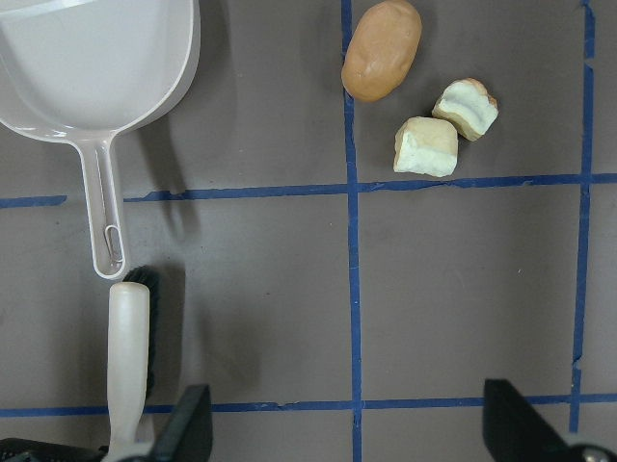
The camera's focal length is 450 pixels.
The dustpan handle at [103, 196] won't move. To reach it, does the brush handle at [129, 297] go up or down in the image?
Answer:
up
Assess: is the dustpan handle at [103, 196] narrow enough for a finger spread of 14 mm? True or false?
Answer:
false
